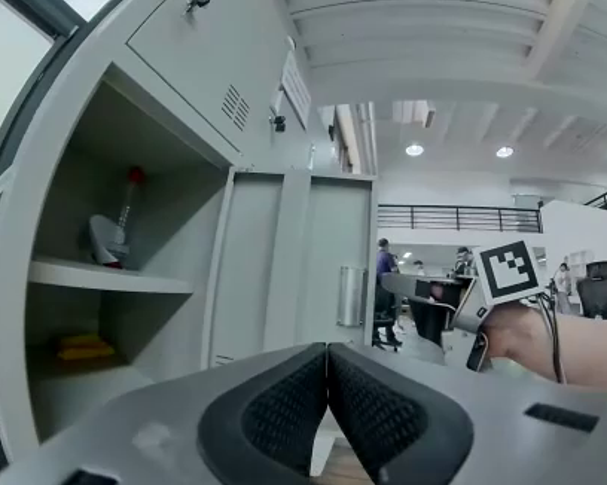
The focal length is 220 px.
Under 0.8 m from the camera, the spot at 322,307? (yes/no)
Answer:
yes
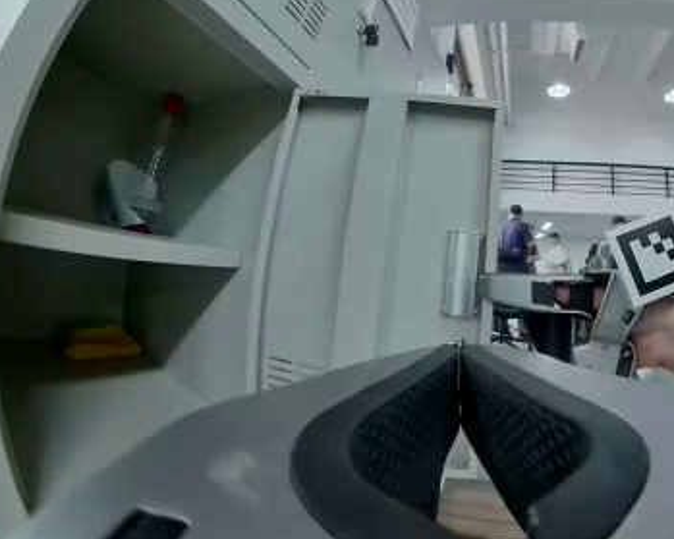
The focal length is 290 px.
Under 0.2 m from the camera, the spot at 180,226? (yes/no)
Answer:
no
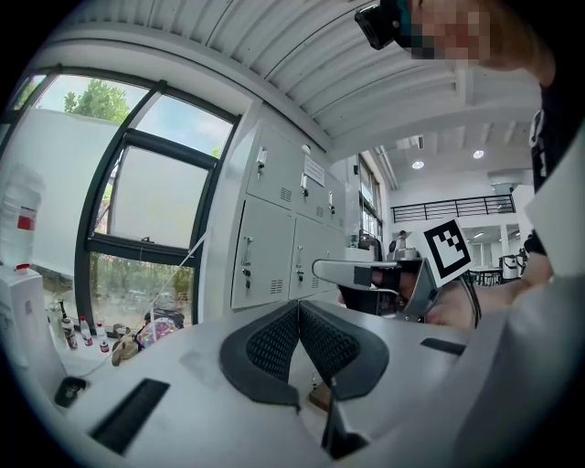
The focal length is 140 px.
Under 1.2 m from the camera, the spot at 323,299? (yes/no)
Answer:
yes
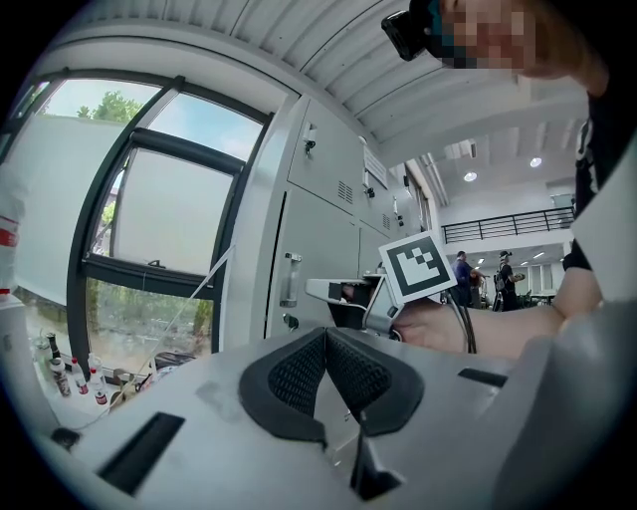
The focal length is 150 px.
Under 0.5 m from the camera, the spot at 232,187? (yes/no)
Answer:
no
